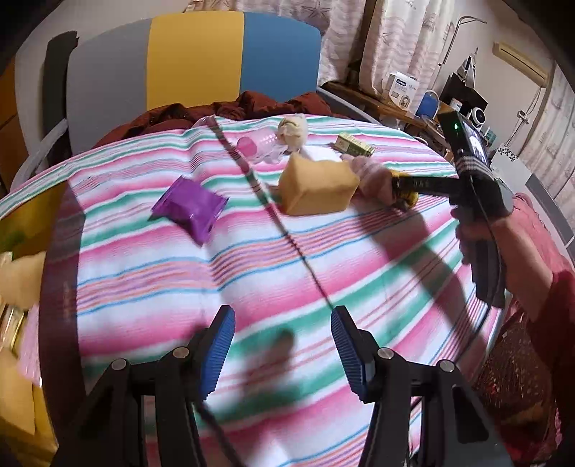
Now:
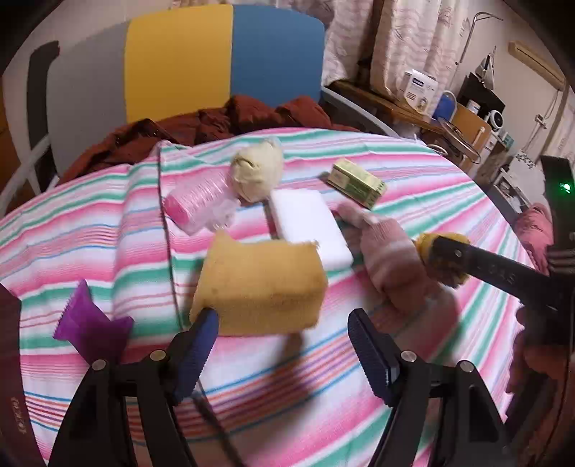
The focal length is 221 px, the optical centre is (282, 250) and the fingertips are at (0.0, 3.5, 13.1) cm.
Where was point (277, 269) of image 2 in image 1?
[335, 172]
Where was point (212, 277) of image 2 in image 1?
[297, 173]
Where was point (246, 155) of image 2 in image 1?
[290, 119]
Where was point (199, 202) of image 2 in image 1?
[264, 142]
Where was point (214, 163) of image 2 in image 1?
[259, 129]
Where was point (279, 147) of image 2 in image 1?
[305, 120]
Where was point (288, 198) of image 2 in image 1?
[314, 150]
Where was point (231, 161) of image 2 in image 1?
[280, 123]
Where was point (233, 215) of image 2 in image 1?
[281, 156]
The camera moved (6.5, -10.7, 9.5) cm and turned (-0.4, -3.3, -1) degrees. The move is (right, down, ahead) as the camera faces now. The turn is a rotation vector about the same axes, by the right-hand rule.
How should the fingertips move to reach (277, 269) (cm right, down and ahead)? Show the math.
Match in image 1: (335, 172)
Lens distortion: too large to triangulate
Depth ≈ 12.9 cm
Right of the camera = (x − centre x) × depth / focal length = (277 − 282) × 12.9 / 221 = -0.3 cm
Down from the camera = (y − centre y) × depth / focal length = (269 − 250) × 12.9 / 221 = 1.1 cm
From the fingertips = (right, down, depth) − fingertips = (-0.3, 1.1, 12.9) − (0.0, 3.5, 13.1) = (-0.3, -2.4, -0.2) cm
Between the fingers? no
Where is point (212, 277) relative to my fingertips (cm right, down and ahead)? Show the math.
Match in image 1: (297, 173)
Lens distortion: too large to triangulate
Depth ≈ 11.8 cm
Right of the camera ≈ -3.9 cm
Down from the camera ≈ 1.5 cm
From the fingertips = (right, down, depth) − fingertips = (-3.9, 1.5, 11.8) − (0.0, 3.5, 13.1) = (-3.9, -2.0, -1.3) cm
Between the fingers? no
